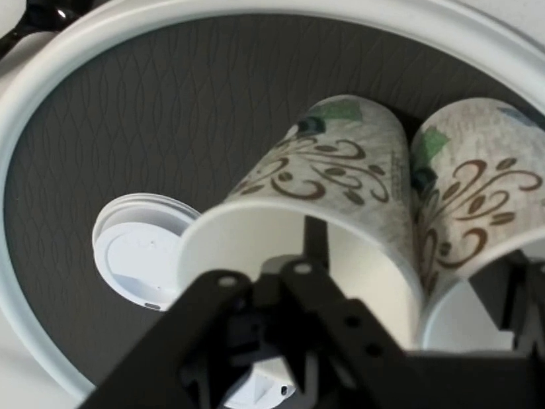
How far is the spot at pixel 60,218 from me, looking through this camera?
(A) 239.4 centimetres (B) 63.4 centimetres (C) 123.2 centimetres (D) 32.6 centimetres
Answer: (D)
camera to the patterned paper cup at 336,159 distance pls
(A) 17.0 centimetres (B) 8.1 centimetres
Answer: (A)
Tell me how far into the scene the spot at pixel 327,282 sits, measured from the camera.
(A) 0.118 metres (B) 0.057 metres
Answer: (A)
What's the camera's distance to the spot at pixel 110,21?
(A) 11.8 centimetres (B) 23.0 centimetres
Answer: (B)
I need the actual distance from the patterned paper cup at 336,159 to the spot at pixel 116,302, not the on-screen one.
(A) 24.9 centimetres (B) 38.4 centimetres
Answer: (A)
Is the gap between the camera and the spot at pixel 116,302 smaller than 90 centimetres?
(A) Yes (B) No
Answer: (A)
